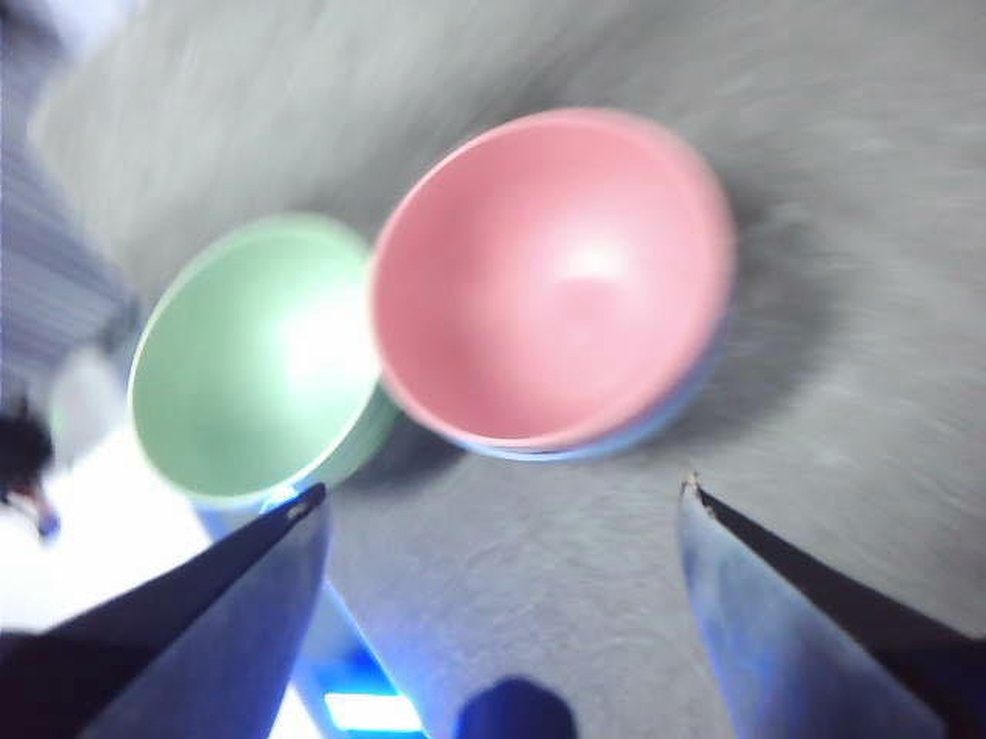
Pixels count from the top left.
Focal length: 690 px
What distance along the pointing axis separates the jaws from the red bowl at column 552, row 268? Use inches.
=> 9.2 inches
What's the along-axis gap between the gripper tips and the green bowl at column 258, row 399? Use inches.
=> 9.9 inches
Check whether the end effector's approach axis comes within 0.5 inches of the red bowl at column 552, row 268. Answer yes or no.
=> No
On which side, left or right, of the fingers is the green bowl at column 258, row 399?
=> Left
